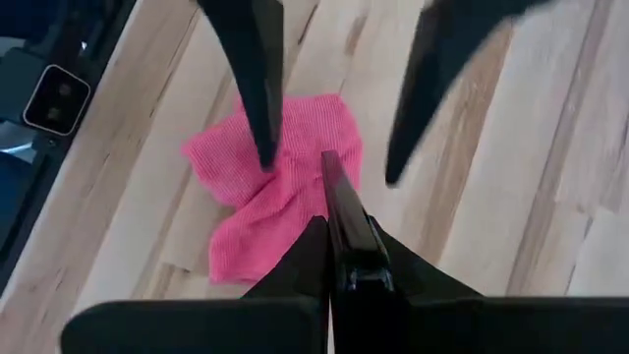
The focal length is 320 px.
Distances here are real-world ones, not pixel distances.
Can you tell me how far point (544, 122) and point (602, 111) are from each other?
0.209 ft

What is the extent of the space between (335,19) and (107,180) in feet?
0.77

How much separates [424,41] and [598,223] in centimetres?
31.5

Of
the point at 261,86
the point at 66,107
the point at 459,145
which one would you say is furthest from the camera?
the point at 459,145

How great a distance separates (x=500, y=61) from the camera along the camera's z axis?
298 mm

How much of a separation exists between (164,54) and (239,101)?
0.07 m

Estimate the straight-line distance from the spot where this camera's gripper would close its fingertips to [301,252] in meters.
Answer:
0.04

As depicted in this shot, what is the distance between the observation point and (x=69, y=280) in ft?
0.81

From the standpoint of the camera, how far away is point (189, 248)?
0.845ft

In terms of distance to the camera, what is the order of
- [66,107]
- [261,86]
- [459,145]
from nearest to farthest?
[261,86]
[66,107]
[459,145]

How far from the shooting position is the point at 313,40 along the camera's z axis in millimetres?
278

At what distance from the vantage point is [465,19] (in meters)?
0.10

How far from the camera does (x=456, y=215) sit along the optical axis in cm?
28.5

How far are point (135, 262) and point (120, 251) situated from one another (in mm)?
14

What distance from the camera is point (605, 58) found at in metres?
0.31

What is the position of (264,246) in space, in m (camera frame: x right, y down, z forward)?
(-0.035, 0.049, 0.230)

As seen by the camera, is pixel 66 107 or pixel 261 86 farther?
pixel 66 107

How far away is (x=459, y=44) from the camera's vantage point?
0.10m

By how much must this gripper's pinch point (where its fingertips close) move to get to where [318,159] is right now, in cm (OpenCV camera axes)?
(-0.7, -3.1, 12.0)

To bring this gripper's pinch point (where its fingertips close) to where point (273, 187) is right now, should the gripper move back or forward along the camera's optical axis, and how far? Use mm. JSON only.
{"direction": "forward", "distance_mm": 117}

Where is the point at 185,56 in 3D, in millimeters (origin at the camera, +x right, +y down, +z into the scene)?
(-107, -101, 265)

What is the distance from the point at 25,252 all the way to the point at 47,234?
20mm

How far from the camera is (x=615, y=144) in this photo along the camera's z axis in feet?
1.01

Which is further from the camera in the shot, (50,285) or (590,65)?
(590,65)

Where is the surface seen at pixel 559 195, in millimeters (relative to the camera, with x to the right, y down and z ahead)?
(232, 16, 297)

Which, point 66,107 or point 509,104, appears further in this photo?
point 509,104

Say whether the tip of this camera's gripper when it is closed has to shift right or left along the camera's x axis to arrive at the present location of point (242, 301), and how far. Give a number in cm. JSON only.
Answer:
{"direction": "left", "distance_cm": 1.8}
